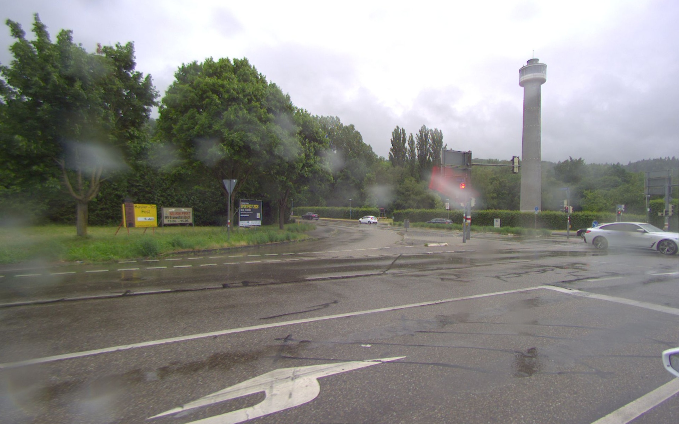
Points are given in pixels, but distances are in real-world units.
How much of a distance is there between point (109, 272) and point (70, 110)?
674 cm

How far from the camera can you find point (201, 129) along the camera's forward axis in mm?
20656

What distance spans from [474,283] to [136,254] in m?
11.2

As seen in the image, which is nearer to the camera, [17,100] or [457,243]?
[17,100]

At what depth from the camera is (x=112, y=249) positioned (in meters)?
12.1

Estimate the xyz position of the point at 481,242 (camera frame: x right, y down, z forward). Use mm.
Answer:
(8154, 1567, 20346)

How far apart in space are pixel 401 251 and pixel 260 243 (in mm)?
6994

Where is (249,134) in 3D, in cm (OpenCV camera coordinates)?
(-550, -459, 2076)

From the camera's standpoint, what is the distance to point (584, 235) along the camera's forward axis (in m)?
19.3

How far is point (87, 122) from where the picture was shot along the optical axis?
49.2ft

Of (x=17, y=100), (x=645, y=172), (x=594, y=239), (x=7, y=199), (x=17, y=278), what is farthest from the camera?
(x=645, y=172)

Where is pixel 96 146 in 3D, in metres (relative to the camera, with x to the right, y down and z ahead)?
(-10.91, -2.89, 15.46)

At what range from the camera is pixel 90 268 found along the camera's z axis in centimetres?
1147

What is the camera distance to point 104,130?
51.0 feet

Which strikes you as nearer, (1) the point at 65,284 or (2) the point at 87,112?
(1) the point at 65,284

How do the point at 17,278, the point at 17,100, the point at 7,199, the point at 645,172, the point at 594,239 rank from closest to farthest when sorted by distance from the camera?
the point at 17,278 < the point at 17,100 < the point at 594,239 < the point at 7,199 < the point at 645,172

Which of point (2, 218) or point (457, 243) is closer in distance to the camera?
point (457, 243)

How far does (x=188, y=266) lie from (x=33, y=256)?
4.73 meters

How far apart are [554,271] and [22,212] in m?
42.6

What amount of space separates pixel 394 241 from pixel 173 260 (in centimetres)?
1090

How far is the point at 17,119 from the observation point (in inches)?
536

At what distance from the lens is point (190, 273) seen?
552 inches

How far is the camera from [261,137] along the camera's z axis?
69.8 ft
